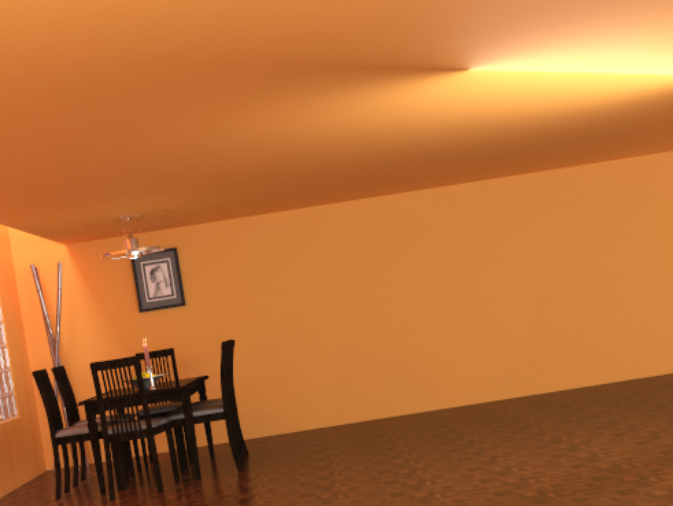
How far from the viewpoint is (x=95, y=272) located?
9.44 metres

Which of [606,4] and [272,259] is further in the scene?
[272,259]

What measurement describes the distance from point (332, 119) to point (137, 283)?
4320 millimetres

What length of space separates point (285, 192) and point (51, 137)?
3.47m

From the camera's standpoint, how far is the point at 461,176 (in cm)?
895

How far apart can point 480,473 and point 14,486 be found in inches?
154

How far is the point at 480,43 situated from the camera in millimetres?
4309

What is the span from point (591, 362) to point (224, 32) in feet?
21.5

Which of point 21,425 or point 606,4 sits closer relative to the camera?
point 606,4

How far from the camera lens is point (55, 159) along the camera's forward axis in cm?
534

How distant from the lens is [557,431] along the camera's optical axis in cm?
696

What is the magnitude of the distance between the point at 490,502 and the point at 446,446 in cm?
211

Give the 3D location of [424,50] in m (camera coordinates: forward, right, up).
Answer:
(4.27, 0.30, 0.70)

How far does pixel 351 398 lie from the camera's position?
9.44 meters

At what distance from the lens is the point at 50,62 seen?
3.59 metres

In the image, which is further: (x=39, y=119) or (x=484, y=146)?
(x=484, y=146)

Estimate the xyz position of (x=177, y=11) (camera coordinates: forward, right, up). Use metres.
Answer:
(3.27, -0.42, 0.63)

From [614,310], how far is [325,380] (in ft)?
7.64

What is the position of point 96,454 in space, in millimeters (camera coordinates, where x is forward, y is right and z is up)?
(7197, -1439, -1207)

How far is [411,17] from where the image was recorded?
376cm

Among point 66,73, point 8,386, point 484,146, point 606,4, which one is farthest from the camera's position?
point 8,386

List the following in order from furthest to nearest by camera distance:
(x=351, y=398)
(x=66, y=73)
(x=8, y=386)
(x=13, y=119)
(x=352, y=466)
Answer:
(x=351, y=398), (x=8, y=386), (x=352, y=466), (x=13, y=119), (x=66, y=73)

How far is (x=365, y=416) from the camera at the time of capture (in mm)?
9435
